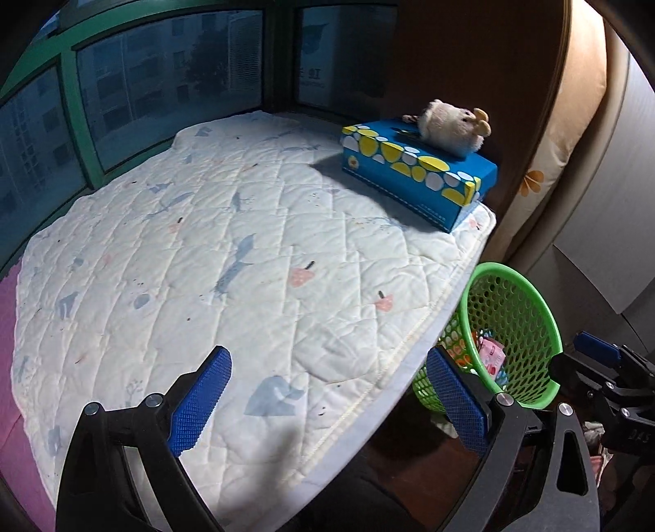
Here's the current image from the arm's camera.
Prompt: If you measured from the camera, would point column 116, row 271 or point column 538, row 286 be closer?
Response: point column 116, row 271

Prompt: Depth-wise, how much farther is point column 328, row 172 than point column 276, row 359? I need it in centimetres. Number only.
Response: 20.3

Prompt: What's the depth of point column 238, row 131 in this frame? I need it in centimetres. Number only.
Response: 54.1

